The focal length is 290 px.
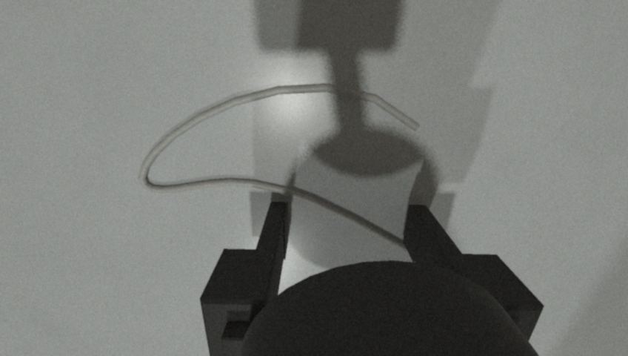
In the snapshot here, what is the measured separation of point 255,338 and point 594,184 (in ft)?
0.590

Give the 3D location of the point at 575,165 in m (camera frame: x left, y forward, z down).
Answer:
(-0.130, 0.142, -0.006)

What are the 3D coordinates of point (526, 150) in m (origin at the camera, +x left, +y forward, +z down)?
(-0.103, 0.138, -0.013)

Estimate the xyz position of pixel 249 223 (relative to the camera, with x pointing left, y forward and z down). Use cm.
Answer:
(3.4, 14.9, 2.4)

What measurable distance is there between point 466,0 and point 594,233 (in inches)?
5.68

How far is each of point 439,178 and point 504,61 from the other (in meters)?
0.057

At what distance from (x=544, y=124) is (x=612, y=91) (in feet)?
0.100

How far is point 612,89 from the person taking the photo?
0.129 metres

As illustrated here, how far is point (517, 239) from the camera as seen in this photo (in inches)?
6.18

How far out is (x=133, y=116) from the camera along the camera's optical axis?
128 mm

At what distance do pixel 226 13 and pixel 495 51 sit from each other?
0.113m

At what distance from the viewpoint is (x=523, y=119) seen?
133 millimetres

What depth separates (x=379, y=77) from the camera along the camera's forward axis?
124 millimetres

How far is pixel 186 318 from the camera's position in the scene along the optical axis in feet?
0.565

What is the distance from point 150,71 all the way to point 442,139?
0.134 m

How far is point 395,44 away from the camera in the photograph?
0.120 m

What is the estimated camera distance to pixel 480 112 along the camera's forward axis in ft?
0.429

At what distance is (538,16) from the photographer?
4.61 inches
